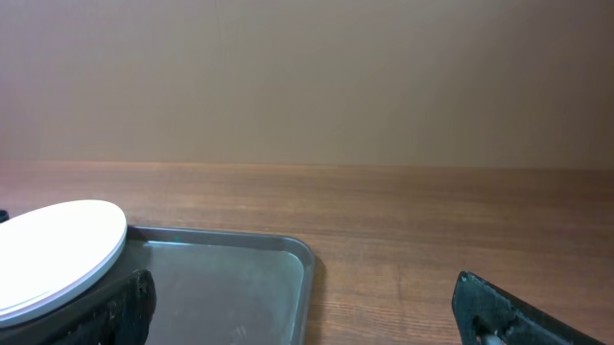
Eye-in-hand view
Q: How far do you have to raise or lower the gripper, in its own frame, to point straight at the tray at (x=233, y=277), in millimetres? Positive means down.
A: 186
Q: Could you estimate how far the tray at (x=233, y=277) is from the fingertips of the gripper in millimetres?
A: 285
